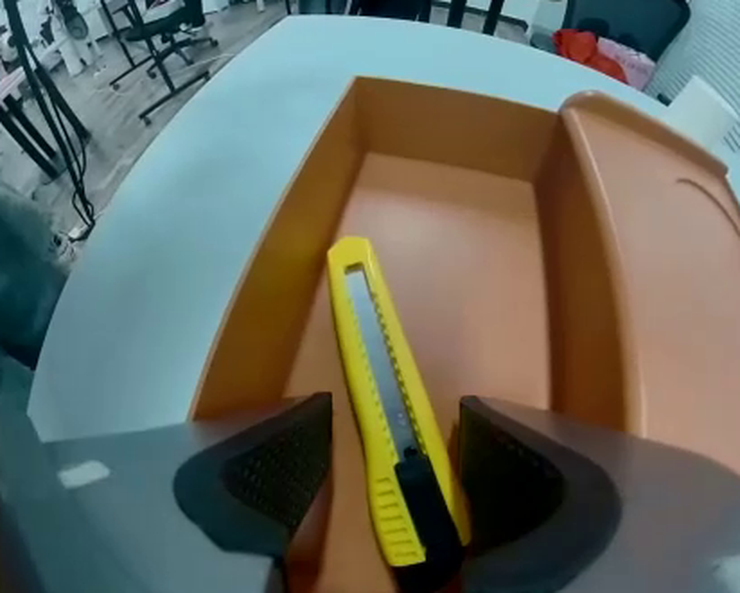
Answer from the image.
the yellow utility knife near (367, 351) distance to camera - 11.1 centimetres
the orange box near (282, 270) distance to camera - 10.4 centimetres
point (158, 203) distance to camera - 16.1 centimetres
